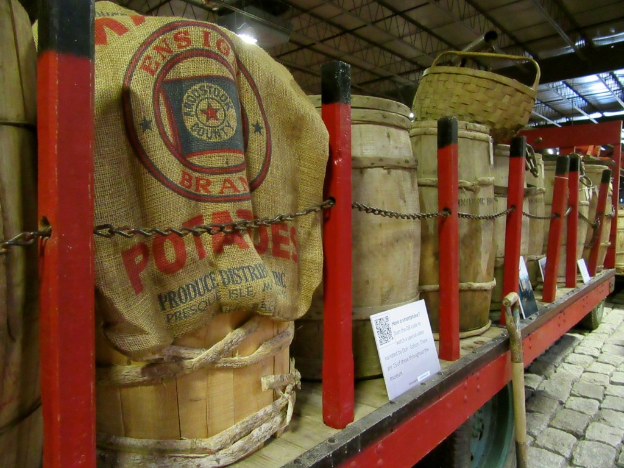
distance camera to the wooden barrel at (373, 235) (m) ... 1.75
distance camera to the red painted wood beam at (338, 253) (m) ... 1.47
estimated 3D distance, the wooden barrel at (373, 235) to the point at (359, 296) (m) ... 0.17
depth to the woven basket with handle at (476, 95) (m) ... 2.24
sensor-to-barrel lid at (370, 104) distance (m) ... 1.75
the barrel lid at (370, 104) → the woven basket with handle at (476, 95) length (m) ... 0.66
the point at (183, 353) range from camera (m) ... 1.25
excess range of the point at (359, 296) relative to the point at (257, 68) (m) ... 0.47
